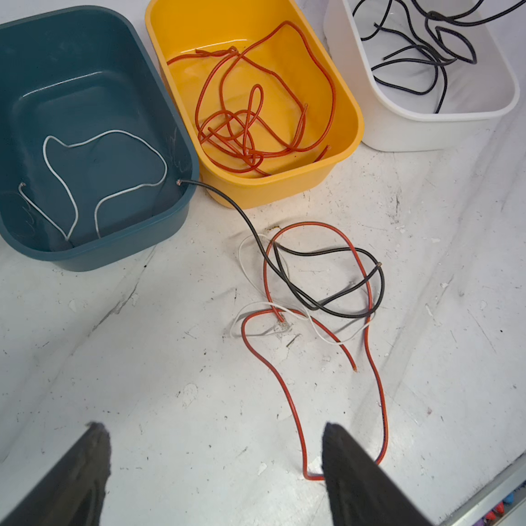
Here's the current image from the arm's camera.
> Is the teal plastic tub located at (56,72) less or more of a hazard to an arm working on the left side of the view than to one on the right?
more
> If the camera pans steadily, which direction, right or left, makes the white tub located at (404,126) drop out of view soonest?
left
